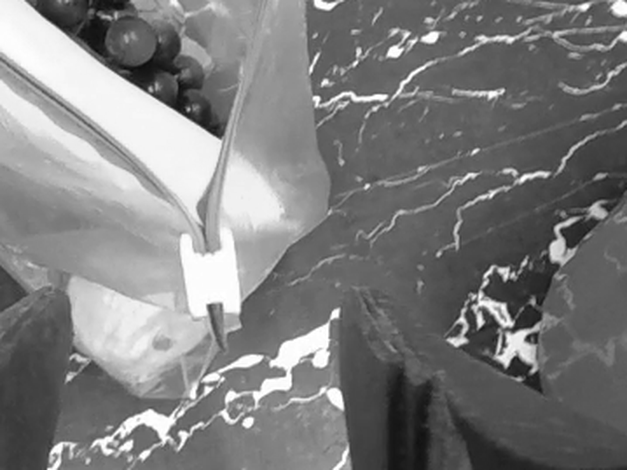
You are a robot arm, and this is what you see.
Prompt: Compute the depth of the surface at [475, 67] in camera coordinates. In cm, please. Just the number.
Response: 40.7

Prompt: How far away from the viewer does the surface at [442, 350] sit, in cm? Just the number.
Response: 10.7

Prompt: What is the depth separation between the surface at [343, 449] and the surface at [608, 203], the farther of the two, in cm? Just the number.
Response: 5.1

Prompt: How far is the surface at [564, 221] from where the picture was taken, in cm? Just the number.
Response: 38.2

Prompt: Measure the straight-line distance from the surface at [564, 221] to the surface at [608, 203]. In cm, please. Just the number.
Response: 2.5

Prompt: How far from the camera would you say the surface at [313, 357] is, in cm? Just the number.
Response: 34.8

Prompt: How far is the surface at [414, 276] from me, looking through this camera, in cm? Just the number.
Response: 36.5

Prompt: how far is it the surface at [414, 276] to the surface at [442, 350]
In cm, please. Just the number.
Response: 26.0

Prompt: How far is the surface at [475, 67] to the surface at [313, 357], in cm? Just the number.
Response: 17.8

